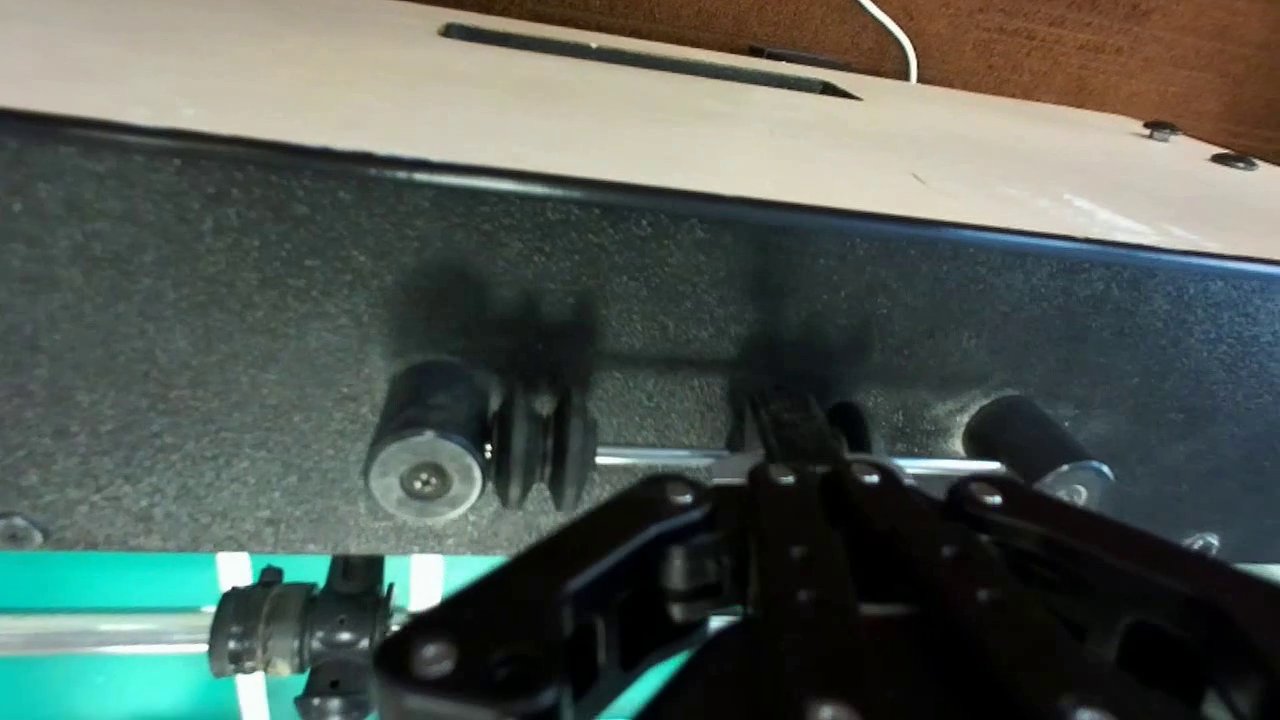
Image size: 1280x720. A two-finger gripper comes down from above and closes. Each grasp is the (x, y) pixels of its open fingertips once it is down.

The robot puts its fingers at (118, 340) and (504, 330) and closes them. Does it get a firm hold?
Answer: No

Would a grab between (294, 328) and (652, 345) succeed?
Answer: No

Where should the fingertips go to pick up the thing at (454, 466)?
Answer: [[324, 437], [644, 381]]

